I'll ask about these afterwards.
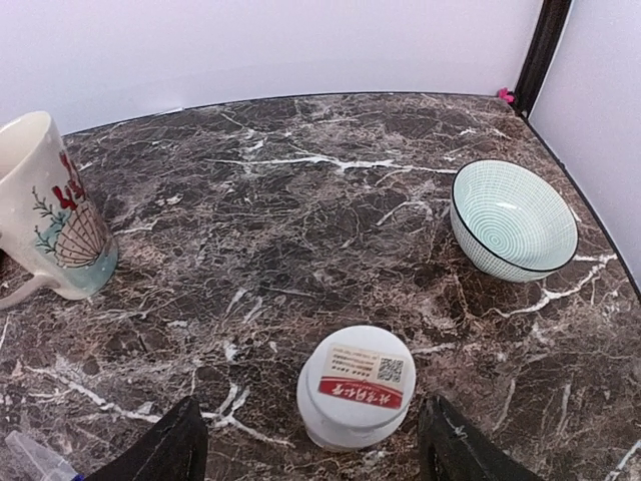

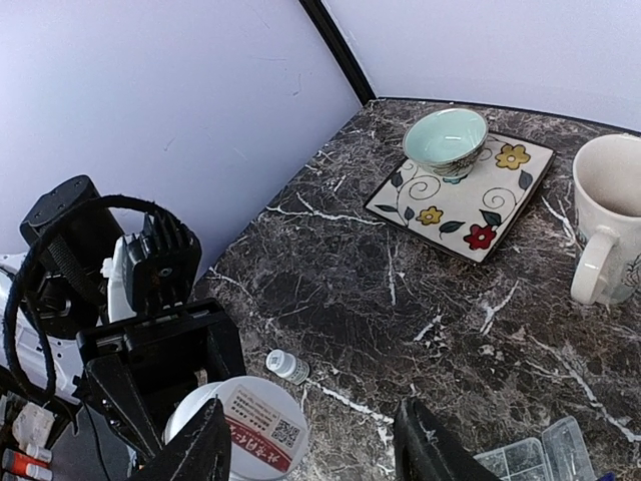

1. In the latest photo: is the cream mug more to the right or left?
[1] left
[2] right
[2] right
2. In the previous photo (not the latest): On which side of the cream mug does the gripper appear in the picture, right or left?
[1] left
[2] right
[2] right
